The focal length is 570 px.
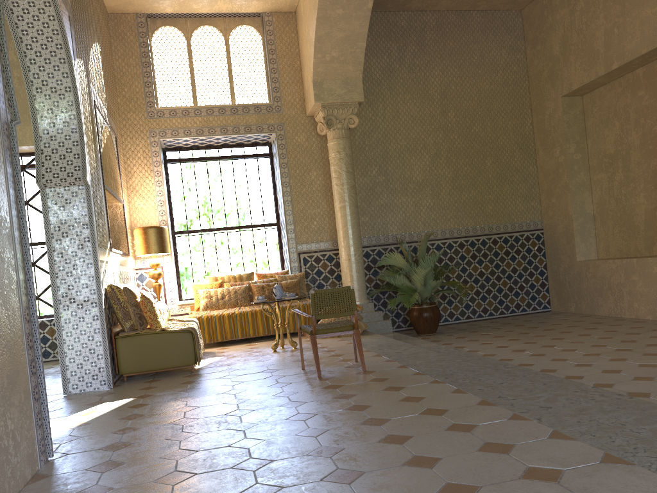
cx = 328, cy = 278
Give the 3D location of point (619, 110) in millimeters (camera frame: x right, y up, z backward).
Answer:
(6828, 3929, -13330)

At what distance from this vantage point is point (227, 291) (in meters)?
13.2

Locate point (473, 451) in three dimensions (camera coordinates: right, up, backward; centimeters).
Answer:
(110, -131, -428)

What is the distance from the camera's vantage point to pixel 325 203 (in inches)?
569

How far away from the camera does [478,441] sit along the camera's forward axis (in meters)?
4.49

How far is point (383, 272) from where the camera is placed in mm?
13925

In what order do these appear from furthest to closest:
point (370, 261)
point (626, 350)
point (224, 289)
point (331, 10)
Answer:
1. point (370, 261)
2. point (224, 289)
3. point (331, 10)
4. point (626, 350)

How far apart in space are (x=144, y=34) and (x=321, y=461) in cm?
1242

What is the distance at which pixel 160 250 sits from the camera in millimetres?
12551

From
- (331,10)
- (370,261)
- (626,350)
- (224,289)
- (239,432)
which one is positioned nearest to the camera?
(239,432)

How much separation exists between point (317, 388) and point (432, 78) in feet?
35.5

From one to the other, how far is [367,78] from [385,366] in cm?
923

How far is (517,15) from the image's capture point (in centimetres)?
1560

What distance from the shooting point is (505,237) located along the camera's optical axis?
50.9 feet

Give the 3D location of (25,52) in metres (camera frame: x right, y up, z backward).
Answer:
(-4.29, 3.20, -8.06)

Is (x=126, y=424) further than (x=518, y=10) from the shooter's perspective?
No

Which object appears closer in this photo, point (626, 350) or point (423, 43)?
point (626, 350)

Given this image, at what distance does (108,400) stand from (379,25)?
459 inches

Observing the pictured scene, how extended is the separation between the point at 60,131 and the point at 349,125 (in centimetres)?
704

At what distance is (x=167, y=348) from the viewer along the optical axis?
9.16 metres

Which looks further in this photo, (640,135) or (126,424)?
(640,135)

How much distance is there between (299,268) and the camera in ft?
46.9

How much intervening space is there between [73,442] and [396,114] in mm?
11722
